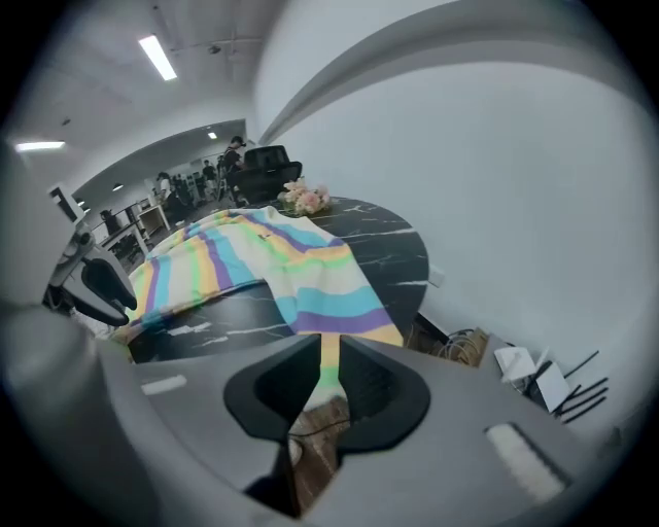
The spot at pixel (416, 159) lies at roughly 56.5cm from the camera.
The camera sees the spot at pixel (369, 213) at a depth of 48.5cm.
The spot at pixel (275, 321) has a depth from the camera of 18.0cm.
Looking at the spot at pixel (453, 196) and the spot at pixel (192, 282), what sits nearer the lens is the spot at pixel (192, 282).
From the viewpoint of this photo, the spot at pixel (465, 283) is 55.5cm away.
The spot at pixel (444, 185) sits 51.4cm from the camera.
The Euclidean distance from the spot at pixel (192, 282) to the spot at pixel (453, 196) measures 83.9cm.
Between the spot at pixel (369, 213) and the spot at pixel (416, 159), the distance is 39.0cm.
